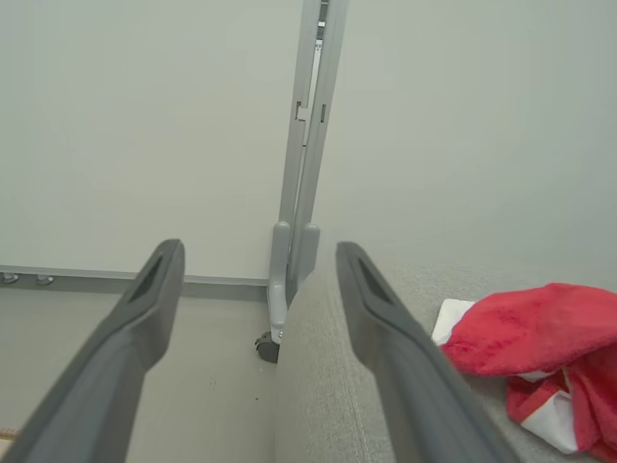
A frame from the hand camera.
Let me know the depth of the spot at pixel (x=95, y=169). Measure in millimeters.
Roughly 753 mm from the viewpoint.
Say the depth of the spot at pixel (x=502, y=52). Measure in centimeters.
I'd say 78.9 cm.
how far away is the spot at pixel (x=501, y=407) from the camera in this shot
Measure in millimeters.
Roughly 325 mm.
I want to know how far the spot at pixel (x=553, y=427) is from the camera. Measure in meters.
Roughly 0.292 m from the viewpoint.
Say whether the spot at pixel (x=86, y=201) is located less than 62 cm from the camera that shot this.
No.
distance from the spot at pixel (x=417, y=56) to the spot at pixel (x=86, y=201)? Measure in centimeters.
It comes to 75.1 cm.
